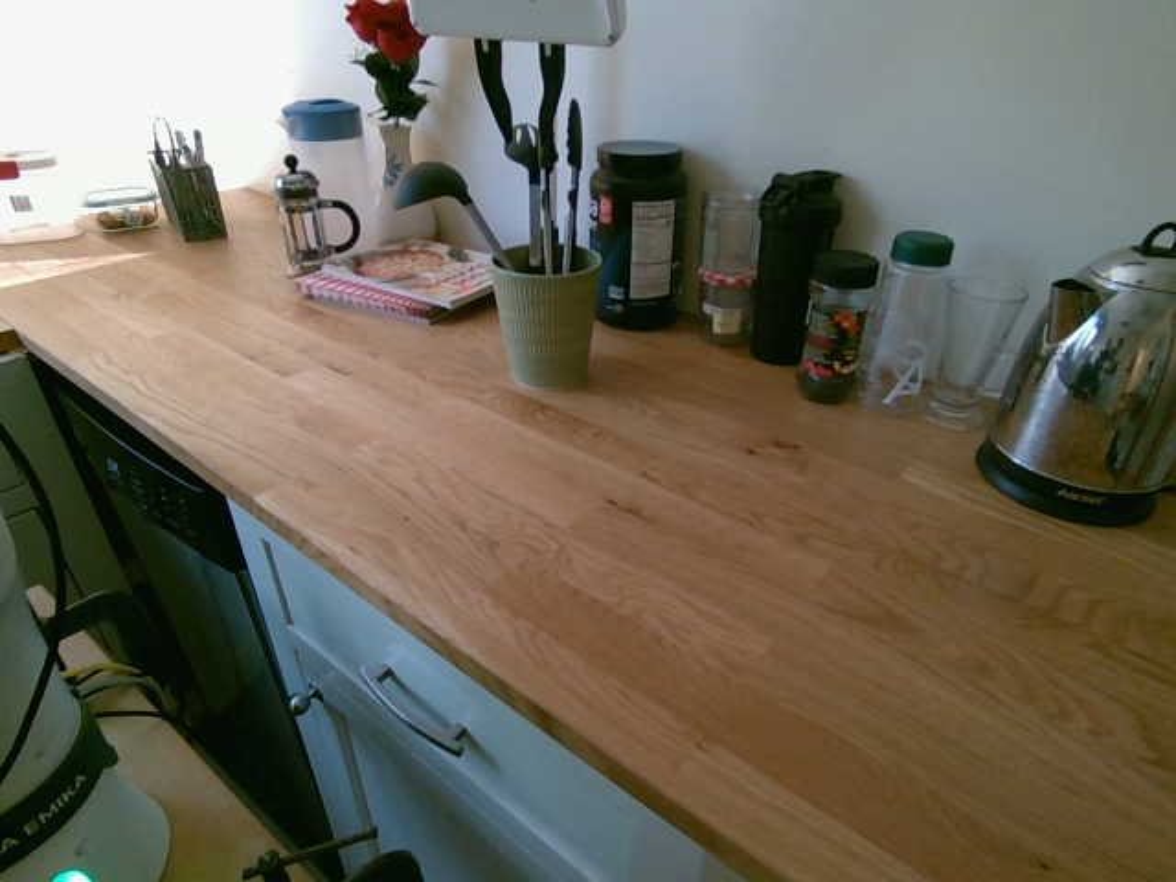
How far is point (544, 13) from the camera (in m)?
0.643
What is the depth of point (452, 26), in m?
0.671
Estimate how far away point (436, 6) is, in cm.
66.3
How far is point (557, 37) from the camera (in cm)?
65.4
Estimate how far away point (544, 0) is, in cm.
63.6
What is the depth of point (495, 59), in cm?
68.7
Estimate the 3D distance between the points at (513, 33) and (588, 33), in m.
0.071
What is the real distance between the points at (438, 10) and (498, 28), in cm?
5.9
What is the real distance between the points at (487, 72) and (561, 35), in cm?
8.6
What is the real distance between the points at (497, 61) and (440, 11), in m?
0.064
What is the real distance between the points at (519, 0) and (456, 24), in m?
0.066
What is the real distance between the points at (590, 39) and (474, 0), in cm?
11.0
